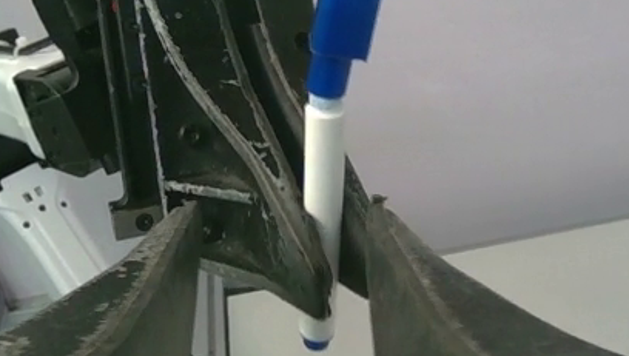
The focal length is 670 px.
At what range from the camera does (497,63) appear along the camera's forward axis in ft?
2.619

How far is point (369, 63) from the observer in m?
0.778

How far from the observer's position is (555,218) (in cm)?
92.3

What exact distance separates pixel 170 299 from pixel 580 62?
0.797 m

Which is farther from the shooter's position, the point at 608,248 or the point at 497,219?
the point at 497,219

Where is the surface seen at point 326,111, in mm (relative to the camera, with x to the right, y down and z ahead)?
(2, -14, 144)

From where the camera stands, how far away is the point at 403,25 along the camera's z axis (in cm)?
75.9

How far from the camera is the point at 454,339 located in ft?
0.265

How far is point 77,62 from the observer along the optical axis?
0.992ft

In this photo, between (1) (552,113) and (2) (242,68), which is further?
(1) (552,113)

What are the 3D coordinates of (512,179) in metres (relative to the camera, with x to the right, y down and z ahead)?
(0.259, 0.001, 0.884)

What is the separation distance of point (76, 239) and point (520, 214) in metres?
0.602

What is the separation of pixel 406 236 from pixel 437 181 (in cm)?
75.8

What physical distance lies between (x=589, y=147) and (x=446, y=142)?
194 mm

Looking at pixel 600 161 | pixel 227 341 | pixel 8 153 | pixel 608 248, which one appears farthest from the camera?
pixel 600 161

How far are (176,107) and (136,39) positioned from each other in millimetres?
26

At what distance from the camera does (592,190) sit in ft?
2.980

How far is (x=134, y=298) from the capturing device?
92mm

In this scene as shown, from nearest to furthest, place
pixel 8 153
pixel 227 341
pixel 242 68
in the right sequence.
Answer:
pixel 242 68 < pixel 8 153 < pixel 227 341

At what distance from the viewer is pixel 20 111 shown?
1.294ft

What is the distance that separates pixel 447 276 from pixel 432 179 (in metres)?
0.775

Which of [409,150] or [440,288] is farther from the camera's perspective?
[409,150]

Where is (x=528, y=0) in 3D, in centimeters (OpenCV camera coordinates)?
(24.5, -20.4, 76.3)
